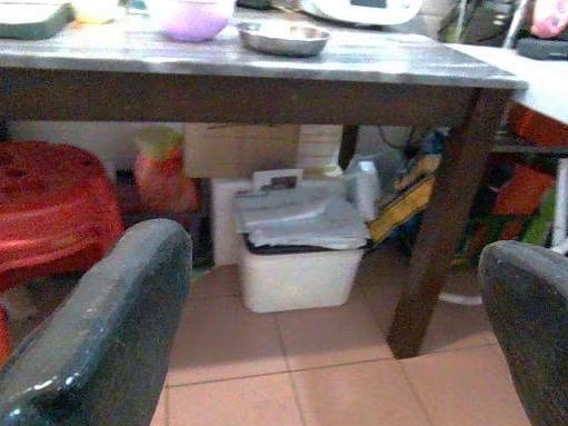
Prompt: So how far is the spot at pixel (407, 368) from the spot at pixel (560, 29)?
Options: 87.5 centimeters | 40.7 centimeters | 128.2 centimeters | 59.7 centimeters
Response: 87.5 centimeters

Prompt: quick q: the spot at pixel (384, 199) under 200 centimeters from the cam?
Options: Yes | No
Response: Yes

Prompt: distance camera the spot at pixel (288, 226)
Options: 213.1 centimeters | 60.8 centimeters | 113.8 centimeters | 32.5 centimeters
Response: 113.8 centimeters

Prompt: How far back from the lens is the spot at pixel (407, 368)?
Options: 109.8 centimeters | 504.1 centimeters | 51.2 centimeters | 235.2 centimeters
Response: 109.8 centimeters

Prompt: Would you say the spot at pixel (531, 235) is behind the spot at pixel (248, 413), depth-wise, from the camera's view?
Options: Yes | No
Response: Yes

Prompt: How distant is the spot at pixel (384, 199) from the spot at pixel (367, 356)?
Options: 23.1 centimeters | 43.8 centimeters
Response: 43.8 centimeters

Prompt: Camera distance of the spot at pixel (560, 29)?
Options: 168.9 centimeters | 100.6 centimeters
Response: 100.6 centimeters

Prompt: Can you tell how far the spot at pixel (367, 356) is from the camera?
Options: 238.4 centimeters | 112.5 centimeters | 505.3 centimeters | 53.1 centimeters
Response: 112.5 centimeters

